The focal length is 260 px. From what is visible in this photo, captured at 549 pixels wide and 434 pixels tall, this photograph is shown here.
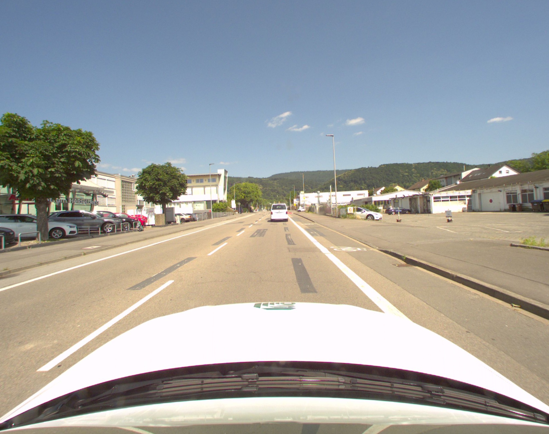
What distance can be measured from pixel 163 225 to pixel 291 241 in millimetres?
18140

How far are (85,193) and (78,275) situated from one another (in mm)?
22721

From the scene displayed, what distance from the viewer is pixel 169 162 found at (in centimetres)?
2717

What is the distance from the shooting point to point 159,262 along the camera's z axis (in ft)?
24.8

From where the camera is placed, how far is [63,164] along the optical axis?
13.1m

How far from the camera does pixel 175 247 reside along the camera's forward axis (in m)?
11.0

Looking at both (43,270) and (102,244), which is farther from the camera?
(102,244)

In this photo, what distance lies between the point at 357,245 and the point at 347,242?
41.1 inches

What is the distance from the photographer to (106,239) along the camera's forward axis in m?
15.5

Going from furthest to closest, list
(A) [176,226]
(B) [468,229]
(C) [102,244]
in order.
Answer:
1. (A) [176,226]
2. (B) [468,229]
3. (C) [102,244]

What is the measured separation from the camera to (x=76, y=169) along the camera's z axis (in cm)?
1344

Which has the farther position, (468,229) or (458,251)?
(468,229)

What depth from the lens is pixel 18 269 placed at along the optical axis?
810cm

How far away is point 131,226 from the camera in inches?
867

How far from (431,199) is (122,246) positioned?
153 feet

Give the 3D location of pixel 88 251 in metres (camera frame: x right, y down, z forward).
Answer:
(-8.25, 1.47, 11.31)

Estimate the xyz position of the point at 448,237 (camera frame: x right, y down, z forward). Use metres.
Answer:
(6.80, 0.77, 10.14)

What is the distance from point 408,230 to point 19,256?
17.1 metres

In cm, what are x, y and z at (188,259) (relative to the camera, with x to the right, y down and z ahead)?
(-261, 125, 781)

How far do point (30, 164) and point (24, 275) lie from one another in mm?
6963

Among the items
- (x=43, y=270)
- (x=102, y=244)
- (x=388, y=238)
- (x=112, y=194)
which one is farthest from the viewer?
(x=112, y=194)

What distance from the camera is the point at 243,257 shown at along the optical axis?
800cm

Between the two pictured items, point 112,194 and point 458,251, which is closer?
point 458,251
